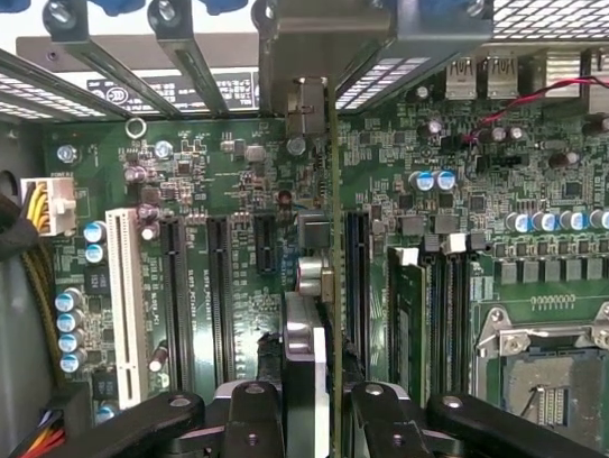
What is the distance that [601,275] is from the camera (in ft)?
0.70

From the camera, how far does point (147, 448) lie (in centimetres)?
8.8

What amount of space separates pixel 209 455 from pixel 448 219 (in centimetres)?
14.6

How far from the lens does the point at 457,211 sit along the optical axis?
205 mm

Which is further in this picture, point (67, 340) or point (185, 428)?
point (67, 340)

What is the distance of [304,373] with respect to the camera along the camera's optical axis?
0.385ft

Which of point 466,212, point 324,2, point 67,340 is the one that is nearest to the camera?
point 324,2

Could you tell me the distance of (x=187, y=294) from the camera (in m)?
0.20

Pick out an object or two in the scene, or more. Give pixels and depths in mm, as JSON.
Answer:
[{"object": "gpu", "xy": [310, 375], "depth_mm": 117}, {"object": "processor socket", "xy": [554, 375], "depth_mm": 216}]

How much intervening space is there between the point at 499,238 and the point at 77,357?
0.646 feet

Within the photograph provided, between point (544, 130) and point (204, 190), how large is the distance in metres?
0.16

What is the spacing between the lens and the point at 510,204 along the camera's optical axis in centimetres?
20.7

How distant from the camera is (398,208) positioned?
7.94 inches

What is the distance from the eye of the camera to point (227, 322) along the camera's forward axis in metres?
0.20

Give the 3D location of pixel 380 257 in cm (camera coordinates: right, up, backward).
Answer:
(3.4, -1.3, -20.3)

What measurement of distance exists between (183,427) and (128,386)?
0.11 m

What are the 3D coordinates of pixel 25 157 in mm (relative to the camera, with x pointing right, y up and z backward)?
(-118, 30, -180)

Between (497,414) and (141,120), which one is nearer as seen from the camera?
(497,414)
